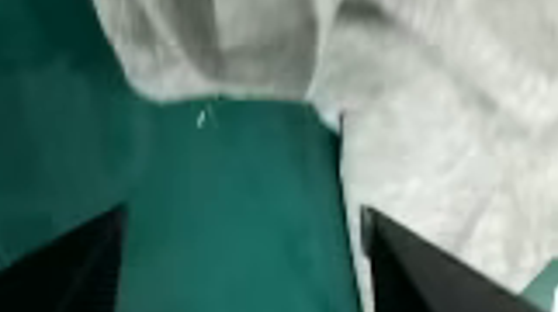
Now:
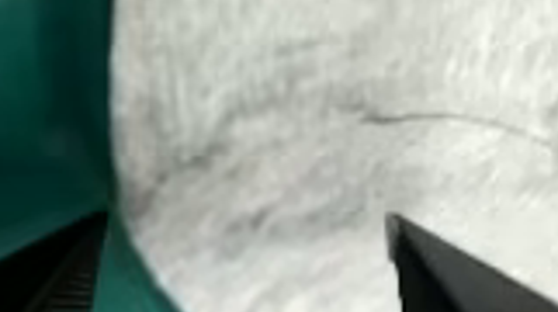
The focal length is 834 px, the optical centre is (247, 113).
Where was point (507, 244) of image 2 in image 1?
[515, 263]
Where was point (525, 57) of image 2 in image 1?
[492, 136]
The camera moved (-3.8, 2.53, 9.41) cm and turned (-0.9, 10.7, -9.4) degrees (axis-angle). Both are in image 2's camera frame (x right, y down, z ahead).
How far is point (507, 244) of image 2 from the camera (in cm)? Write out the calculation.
In image 1: (515, 263)
Lens distortion: small
Corrected for the turn = (515, 263) rotated by (0.9, -10.7, 9.4) degrees = (326, 272)
Disparity in x = 326 − 507 = -181 px
Pixels from centre = 326 − 247 = 79 px
Depth = (focal length × move right − pixels from centre × move ahead) ÷ disparity = (834 × (-3.8) − 79 × 9.41) ÷ (-181) = (-3169.2 − 743.39) ÷ (-181) = -3912.59 ÷ (-181) = 21.6 cm
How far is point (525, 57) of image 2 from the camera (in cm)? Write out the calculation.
In image 1: (492, 136)
Lens distortion: small
Corrected for the turn = (492, 136) rotated by (0.9, -10.7, 9.4) degrees = (325, 148)
Disparity in x = 325 − 525 = -200 px
Pixels from centre = 325 − 247 = 78 px
Depth = (focal length × move right − pixels from centre × move ahead) ÷ disparity = (834 × (-3.8) − 78 × 9.41) ÷ (-200) = (-3169.2 − 733.98) ÷ (-200) = -3903.18 ÷ (-200) = 19.5 cm
